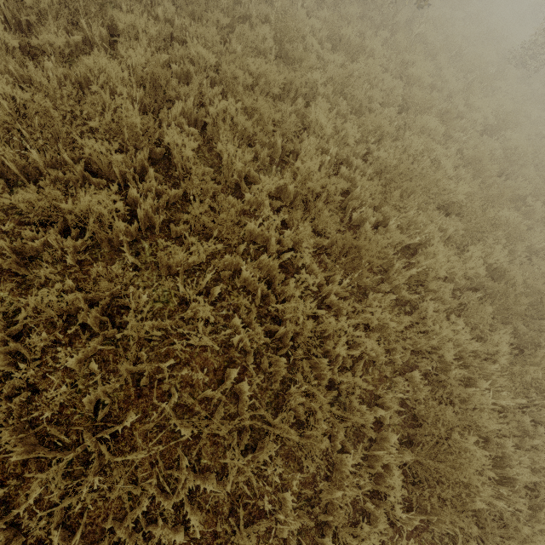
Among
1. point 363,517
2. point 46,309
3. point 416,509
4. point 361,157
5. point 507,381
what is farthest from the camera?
point 361,157

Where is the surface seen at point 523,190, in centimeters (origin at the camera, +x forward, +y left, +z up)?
(622, -573, 188)

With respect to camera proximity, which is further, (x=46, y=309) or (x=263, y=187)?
(x=263, y=187)

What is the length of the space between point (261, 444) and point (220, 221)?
2.55m

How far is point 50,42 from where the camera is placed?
362cm

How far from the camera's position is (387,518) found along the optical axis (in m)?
2.88

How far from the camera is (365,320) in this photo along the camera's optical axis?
349 centimetres

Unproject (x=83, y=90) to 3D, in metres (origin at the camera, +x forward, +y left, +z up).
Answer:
(3.79, 2.62, 2.53)

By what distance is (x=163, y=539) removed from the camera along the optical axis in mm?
2164

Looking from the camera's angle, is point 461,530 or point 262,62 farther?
point 262,62

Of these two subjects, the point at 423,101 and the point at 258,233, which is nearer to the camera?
the point at 258,233

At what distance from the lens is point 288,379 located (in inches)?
124

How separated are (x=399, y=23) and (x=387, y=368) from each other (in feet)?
35.9

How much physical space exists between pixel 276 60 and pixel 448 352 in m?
6.52

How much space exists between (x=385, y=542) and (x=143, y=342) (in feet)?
10.5

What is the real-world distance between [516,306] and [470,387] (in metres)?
1.63

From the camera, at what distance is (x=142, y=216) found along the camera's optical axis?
3154 mm

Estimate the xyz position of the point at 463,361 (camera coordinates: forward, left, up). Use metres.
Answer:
(3.88, -2.72, -1.27)

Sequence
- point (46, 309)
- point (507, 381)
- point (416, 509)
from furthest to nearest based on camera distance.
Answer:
point (507, 381) → point (416, 509) → point (46, 309)

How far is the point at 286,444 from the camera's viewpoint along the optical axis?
8.80 ft

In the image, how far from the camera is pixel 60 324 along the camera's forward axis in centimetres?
259

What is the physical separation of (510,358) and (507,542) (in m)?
2.19

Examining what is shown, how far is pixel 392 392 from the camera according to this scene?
352 cm
